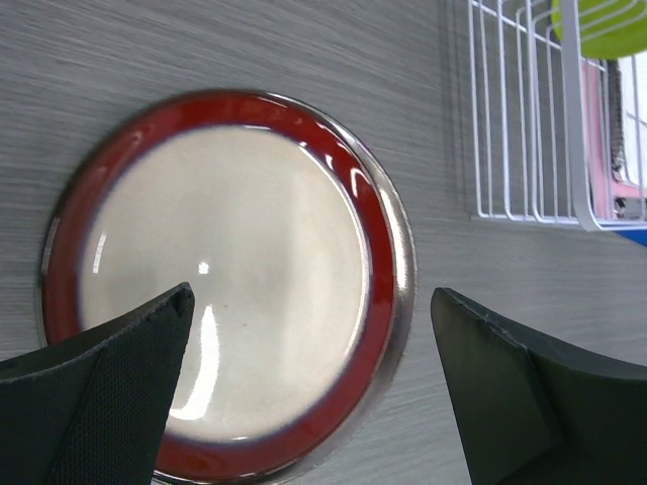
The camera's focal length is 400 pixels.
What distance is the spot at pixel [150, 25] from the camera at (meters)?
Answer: Somewhere near 0.224 m.
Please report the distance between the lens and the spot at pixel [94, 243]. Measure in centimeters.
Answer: 18.5 cm or so.
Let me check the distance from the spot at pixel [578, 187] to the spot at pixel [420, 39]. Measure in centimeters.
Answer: My estimate is 18.7 cm.
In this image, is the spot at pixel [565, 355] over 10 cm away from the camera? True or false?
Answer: False
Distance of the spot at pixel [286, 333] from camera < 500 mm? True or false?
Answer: True
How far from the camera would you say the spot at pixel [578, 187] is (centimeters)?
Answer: Estimated at 25.7 cm.
